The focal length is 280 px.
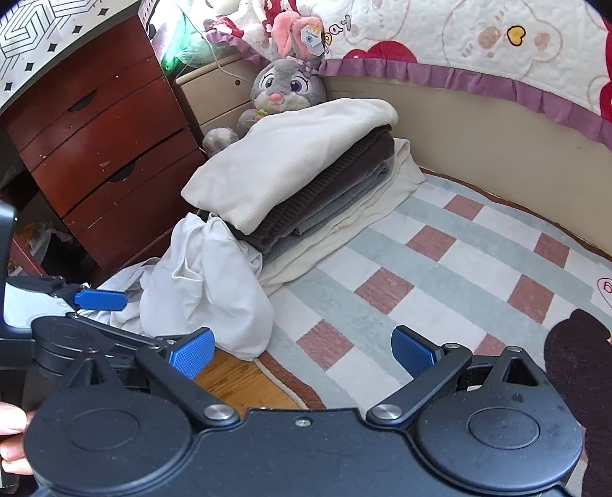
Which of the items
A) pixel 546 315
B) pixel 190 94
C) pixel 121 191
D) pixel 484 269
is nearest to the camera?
pixel 546 315

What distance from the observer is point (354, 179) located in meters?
0.503

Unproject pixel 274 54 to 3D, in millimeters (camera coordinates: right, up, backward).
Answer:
(-87, 614, -661)

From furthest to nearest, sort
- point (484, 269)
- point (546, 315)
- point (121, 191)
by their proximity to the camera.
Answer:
point (121, 191) → point (484, 269) → point (546, 315)

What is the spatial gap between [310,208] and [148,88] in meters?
0.444

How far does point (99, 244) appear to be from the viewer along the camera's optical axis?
0.524 m

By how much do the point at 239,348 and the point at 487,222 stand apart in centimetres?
49.3

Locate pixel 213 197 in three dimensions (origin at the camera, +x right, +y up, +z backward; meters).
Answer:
(-0.158, 0.116, -0.469)

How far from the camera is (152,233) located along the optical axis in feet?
1.988

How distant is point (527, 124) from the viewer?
0.341m

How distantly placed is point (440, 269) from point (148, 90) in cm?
67.3

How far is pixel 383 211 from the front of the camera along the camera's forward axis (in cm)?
54.9

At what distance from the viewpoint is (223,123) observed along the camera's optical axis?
0.784 meters

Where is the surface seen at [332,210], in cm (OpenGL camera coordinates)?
(5.1, 9.9, -51.1)

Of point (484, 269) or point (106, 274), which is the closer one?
point (484, 269)

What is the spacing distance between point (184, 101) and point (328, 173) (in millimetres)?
563

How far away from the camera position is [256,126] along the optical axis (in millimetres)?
563

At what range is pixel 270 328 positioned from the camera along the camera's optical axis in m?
0.420

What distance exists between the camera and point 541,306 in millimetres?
314

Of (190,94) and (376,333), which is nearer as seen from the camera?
(376,333)

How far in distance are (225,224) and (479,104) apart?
515 mm

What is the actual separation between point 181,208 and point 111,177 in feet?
0.633
